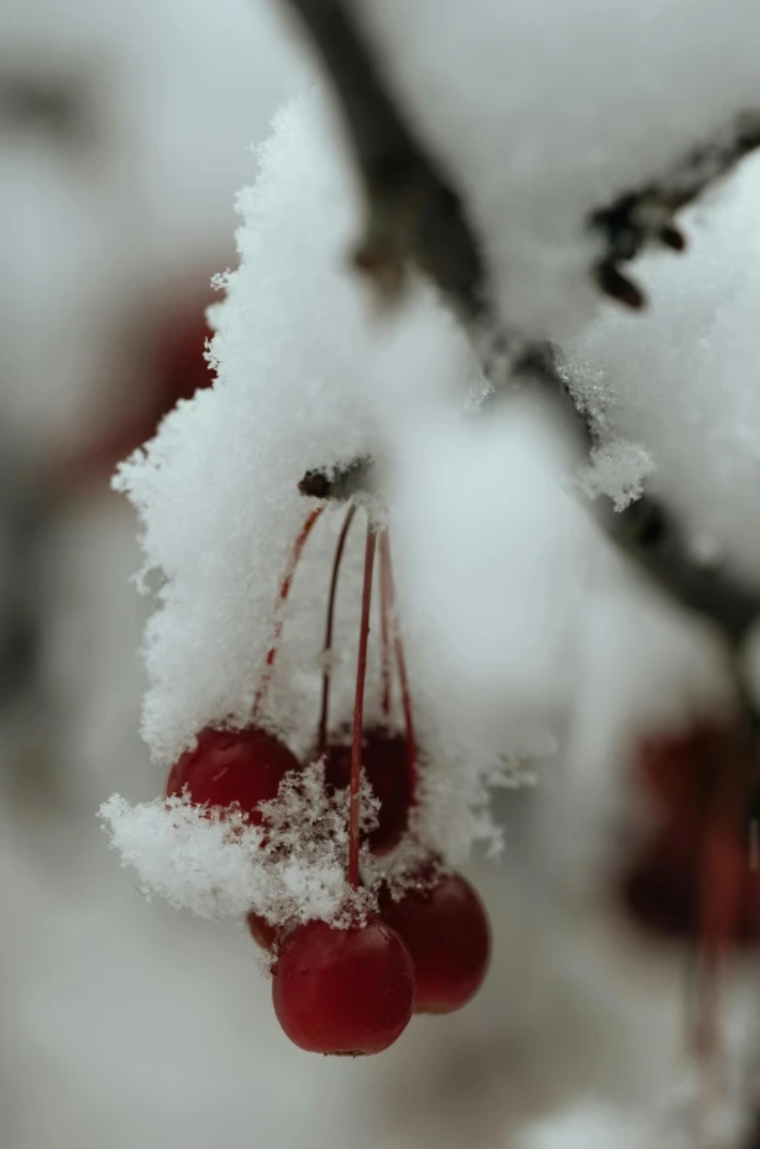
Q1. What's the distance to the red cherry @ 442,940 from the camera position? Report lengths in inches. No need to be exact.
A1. Looks like 5 inches.

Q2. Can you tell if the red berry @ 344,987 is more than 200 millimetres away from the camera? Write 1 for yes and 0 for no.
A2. 0

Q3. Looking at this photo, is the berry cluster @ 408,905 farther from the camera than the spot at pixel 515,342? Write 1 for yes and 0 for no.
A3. 1

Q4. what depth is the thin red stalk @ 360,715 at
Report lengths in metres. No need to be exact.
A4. It's about 0.12 metres away.

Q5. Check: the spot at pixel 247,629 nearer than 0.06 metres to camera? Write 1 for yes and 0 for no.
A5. 0

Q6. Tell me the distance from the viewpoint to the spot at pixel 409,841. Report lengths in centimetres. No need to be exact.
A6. 14 centimetres, roughly.

